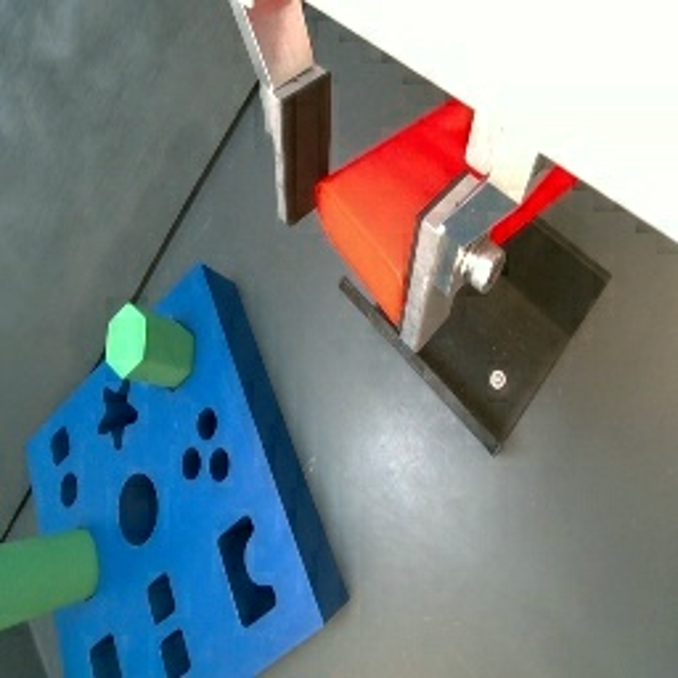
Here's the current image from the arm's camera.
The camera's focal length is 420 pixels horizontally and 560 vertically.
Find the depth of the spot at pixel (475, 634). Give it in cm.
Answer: About 28 cm.
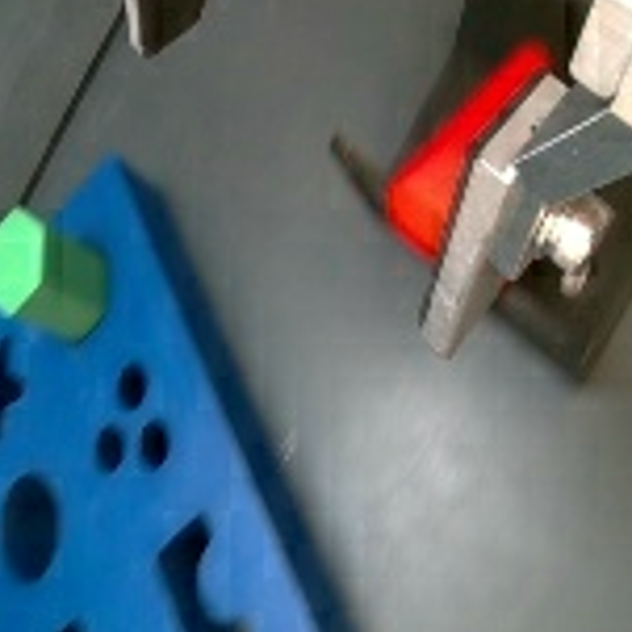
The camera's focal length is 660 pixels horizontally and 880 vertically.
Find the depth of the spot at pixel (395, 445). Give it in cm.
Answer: About 33 cm.
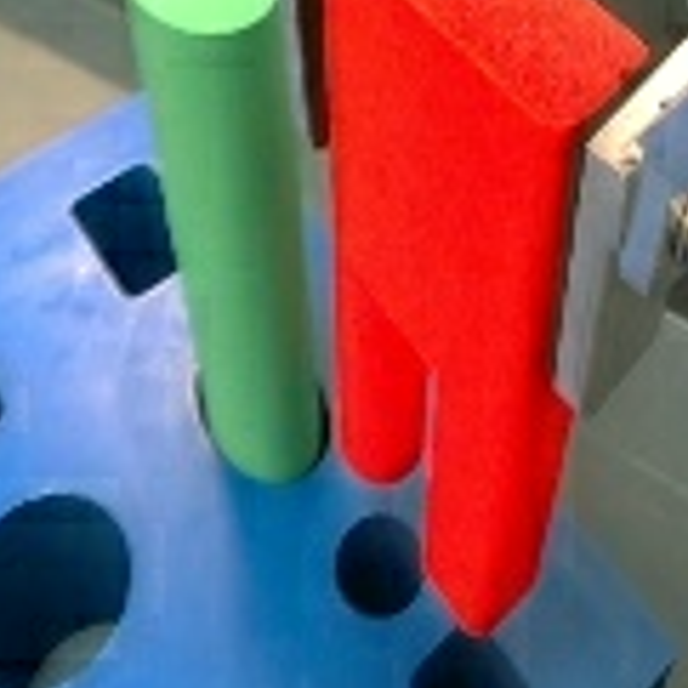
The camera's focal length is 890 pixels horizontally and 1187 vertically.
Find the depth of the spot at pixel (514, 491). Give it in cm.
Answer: About 14 cm.
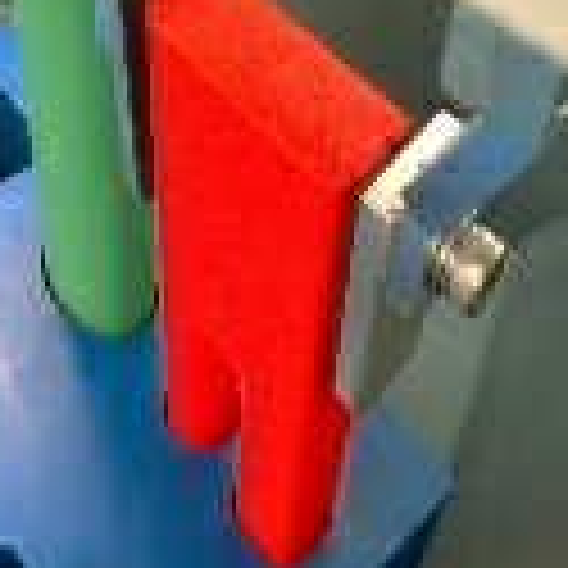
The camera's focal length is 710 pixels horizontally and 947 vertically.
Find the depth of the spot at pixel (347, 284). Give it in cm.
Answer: About 12 cm.
